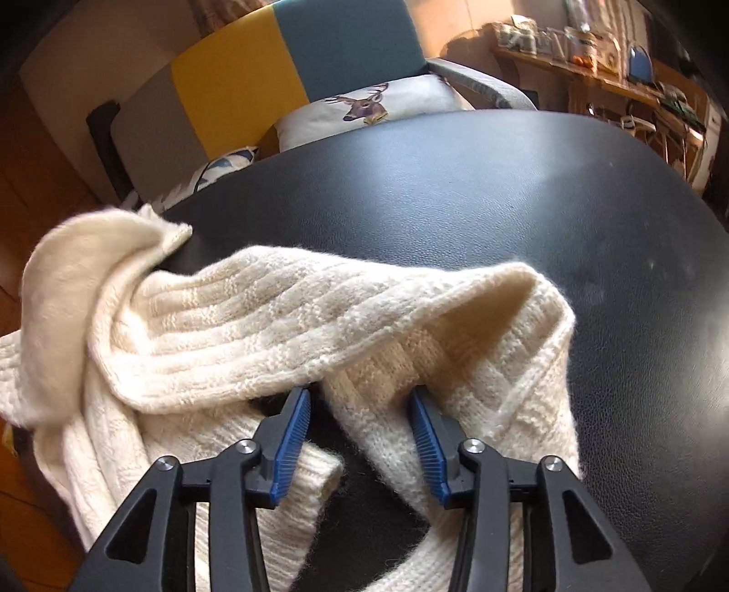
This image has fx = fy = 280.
- viewer distance to pixel (260, 133): 69.9 centimeters
- viewer distance to pixel (434, 89): 50.2 centimeters
- viewer distance to pixel (505, 175): 19.6 centimeters
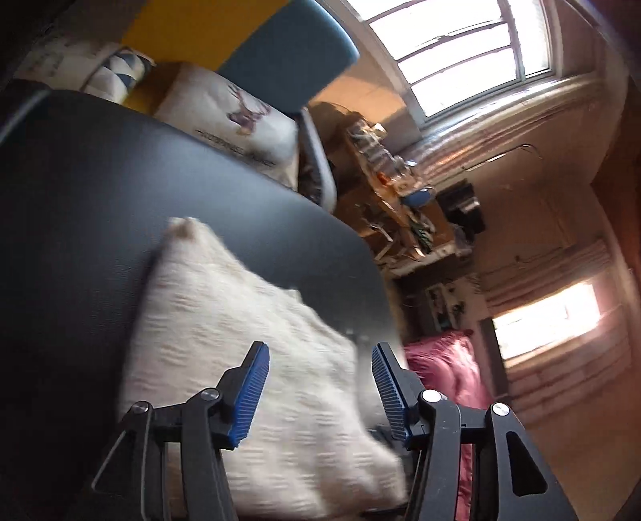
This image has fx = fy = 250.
- viewer distance to pixel (129, 211): 20.8 centimeters
- viewer distance to pixel (416, 99): 111.2 centimeters
- viewer distance to pixel (440, 130): 126.8 centimeters
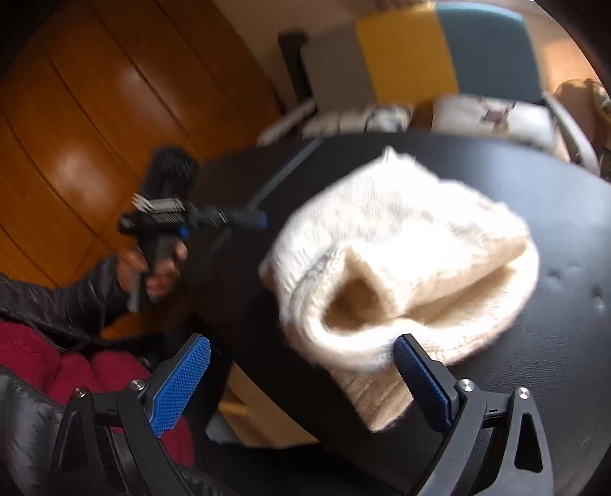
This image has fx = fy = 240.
- viewer distance to pixel (209, 278): 39.0 centimeters
- viewer distance to pixel (147, 123): 91.1 centimeters
- viewer distance to pixel (372, 351): 10.8 centimeters
